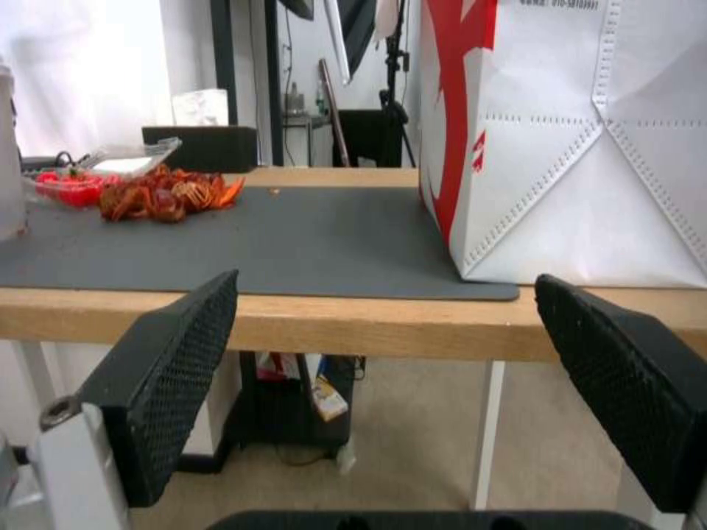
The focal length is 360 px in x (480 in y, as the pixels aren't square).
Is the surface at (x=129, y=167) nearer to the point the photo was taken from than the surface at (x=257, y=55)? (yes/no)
Yes.
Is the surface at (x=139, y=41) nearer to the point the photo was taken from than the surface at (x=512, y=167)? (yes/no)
No.
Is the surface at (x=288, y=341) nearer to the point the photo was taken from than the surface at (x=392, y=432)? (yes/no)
Yes.
